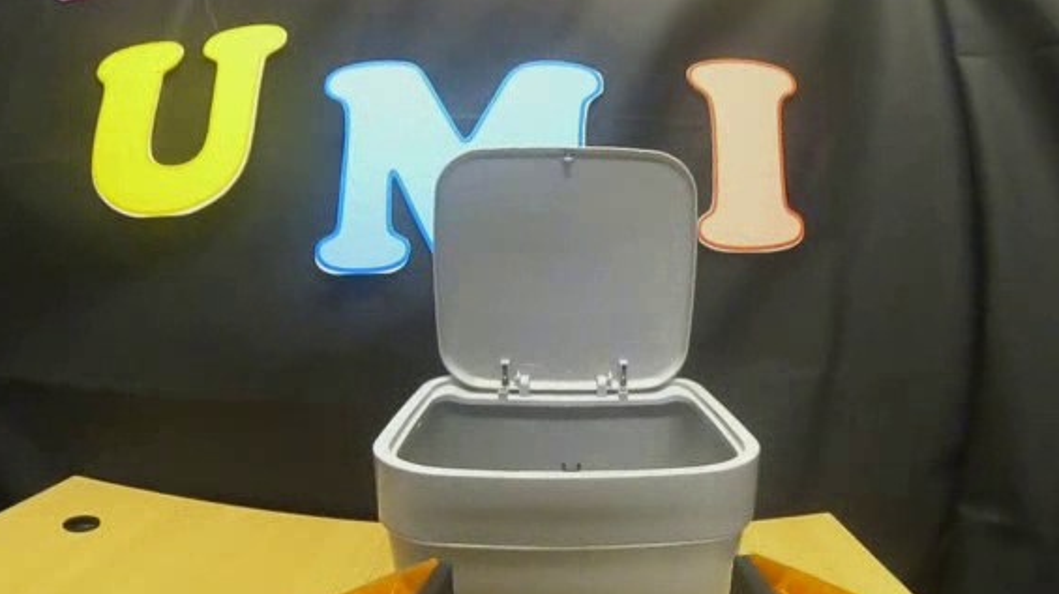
- Do you know how wide the lid at (563, 220) is? Roughly is fine. Tell me briefly.
- Around 0.19 meters across.
- checking depth order, the pale grey desktop bin at (613, 591) or the lid at (563, 220) nearer the camera? Tell me briefly.
- The pale grey desktop bin is closer to the camera.
